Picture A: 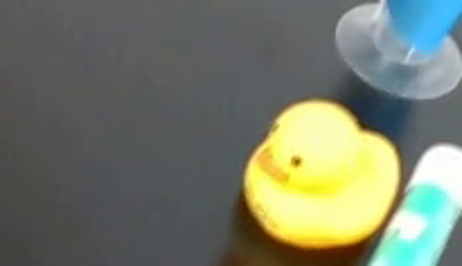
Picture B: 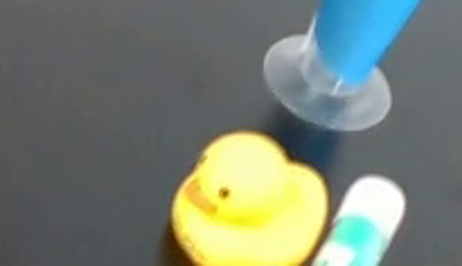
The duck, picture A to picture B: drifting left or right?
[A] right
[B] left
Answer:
B
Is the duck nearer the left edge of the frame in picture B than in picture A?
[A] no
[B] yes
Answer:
B
